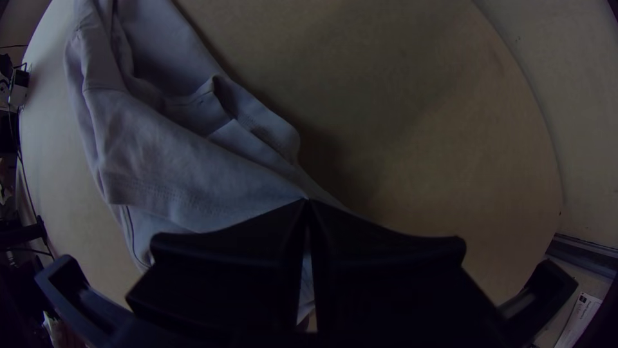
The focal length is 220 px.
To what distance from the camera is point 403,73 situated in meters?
0.153

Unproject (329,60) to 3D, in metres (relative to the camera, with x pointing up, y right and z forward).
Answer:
(0.062, 0.015, 0.152)

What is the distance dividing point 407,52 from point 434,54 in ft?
0.091

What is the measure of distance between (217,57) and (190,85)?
30 millimetres

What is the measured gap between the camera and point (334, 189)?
0.152 m

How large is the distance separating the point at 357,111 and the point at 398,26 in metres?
0.086

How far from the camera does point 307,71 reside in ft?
0.497

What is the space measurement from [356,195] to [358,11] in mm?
144

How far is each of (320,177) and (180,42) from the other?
158 mm

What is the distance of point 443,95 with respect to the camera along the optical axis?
15.3 cm

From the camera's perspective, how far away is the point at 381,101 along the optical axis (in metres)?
0.152

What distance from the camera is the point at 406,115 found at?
15.3cm

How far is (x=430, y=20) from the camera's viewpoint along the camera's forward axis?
154 millimetres

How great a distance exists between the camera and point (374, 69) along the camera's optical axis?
15.2 centimetres

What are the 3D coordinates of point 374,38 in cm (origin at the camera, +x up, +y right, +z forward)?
(8.5, 5.2, 15.3)

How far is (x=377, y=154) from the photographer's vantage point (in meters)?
0.152

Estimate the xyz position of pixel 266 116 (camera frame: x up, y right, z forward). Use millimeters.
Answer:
(20, -27, 141)

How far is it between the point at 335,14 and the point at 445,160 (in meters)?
0.146
